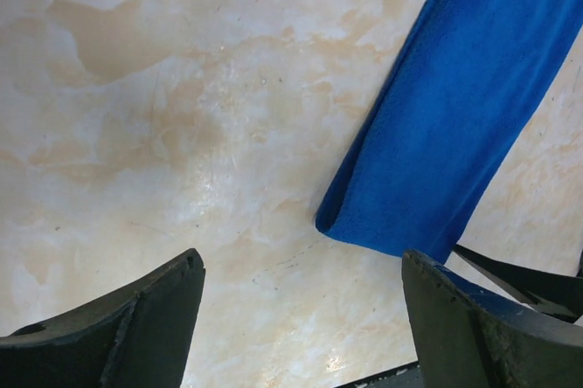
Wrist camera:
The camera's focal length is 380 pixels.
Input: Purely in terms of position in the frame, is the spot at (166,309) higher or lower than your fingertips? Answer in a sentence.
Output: The spot at (166,309) is lower in the frame.
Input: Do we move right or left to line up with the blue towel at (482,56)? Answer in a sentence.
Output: Horizontally, the blue towel is offset from the gripper to the right.
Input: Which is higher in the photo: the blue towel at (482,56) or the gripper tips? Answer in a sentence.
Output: The blue towel at (482,56) is higher in the photo.
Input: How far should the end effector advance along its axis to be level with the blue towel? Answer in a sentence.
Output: Along the gripper's pointing direction, the blue towel lies ahead of the fingertips by 17.4cm.
